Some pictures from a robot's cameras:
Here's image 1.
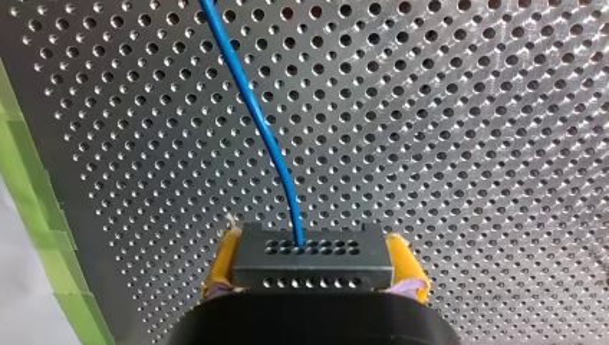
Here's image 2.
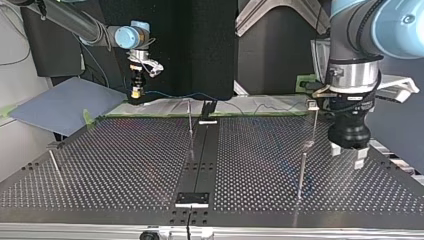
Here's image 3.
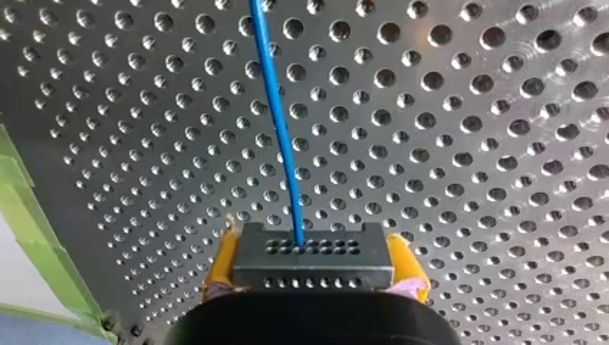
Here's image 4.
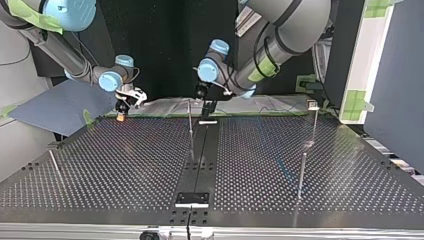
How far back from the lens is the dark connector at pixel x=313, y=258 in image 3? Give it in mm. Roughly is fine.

Looks like 110 millimetres.

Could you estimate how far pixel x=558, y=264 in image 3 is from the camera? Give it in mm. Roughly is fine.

Depth: 244 millimetres.

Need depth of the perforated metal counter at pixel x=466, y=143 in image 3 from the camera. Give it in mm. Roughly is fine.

The depth is 205 millimetres.

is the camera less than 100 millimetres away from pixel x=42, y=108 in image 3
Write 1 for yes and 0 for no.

0

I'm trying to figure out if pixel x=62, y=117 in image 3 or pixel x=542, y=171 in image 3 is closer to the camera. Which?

I'd say pixel x=542, y=171 in image 3.

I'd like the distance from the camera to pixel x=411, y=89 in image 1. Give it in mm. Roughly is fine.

Roughly 331 millimetres from the viewpoint.

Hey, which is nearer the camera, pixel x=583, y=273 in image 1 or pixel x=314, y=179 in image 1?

That's pixel x=314, y=179 in image 1.

